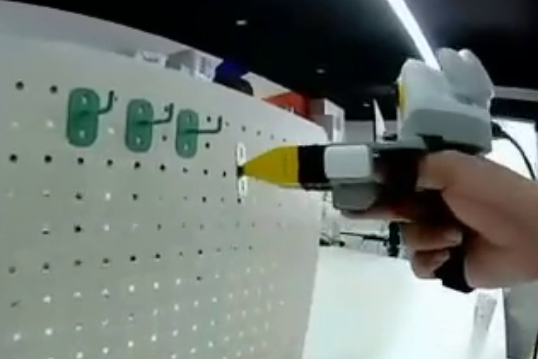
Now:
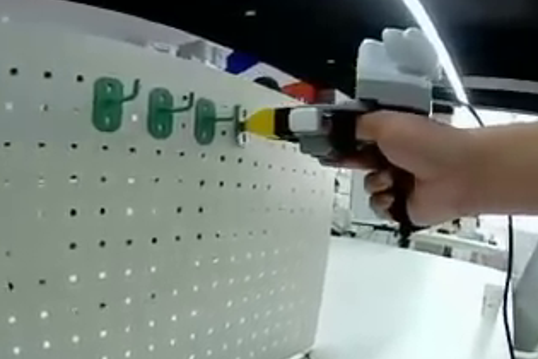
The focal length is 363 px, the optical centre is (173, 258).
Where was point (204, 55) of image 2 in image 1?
[193, 65]
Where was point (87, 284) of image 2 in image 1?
[63, 305]
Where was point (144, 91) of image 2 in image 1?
[122, 102]
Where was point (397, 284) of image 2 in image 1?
[385, 295]
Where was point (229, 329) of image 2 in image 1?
[213, 347]
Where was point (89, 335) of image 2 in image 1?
[65, 357]
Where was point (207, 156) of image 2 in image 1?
[189, 170]
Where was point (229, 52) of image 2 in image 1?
[219, 61]
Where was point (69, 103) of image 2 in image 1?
[43, 115]
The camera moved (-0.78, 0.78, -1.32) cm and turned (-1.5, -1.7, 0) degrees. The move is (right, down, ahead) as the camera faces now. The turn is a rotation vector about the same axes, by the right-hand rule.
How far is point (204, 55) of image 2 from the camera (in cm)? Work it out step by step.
In image 1: (193, 65)
Lens distortion: too large to triangulate
Depth ~ 264.6 cm
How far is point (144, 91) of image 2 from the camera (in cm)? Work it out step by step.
In image 1: (122, 102)
Lens distortion: too large to triangulate
Depth ~ 27.8 cm
